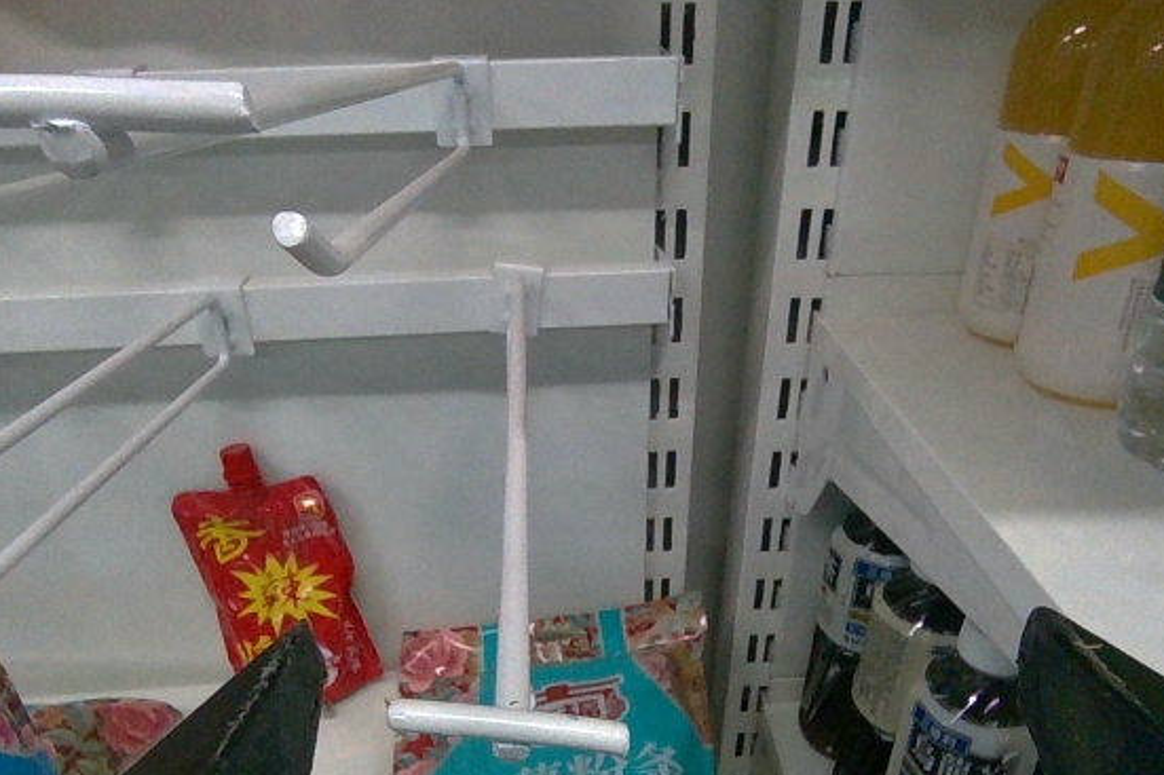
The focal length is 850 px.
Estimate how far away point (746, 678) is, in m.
0.63
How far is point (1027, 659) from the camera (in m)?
0.10
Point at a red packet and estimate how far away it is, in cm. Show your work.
Position in the image: (267, 543)
Edge pixels: (213, 600), (347, 548)
Apparent size = sqrt((347 - 213)^2 + (600 - 548)^2) = 144 px
Actual size: about 8.6 cm
Distance from the camera = focal length * actual size / apparent size = 850 * 8.6 / 144 = 50.8 cm
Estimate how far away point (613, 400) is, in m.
0.51
